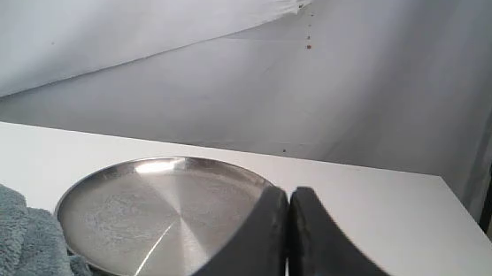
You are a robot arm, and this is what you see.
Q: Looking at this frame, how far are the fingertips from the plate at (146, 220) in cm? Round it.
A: 42 centimeters
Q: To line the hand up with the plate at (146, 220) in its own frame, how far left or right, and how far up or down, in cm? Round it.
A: left 15 centimeters, down 21 centimeters
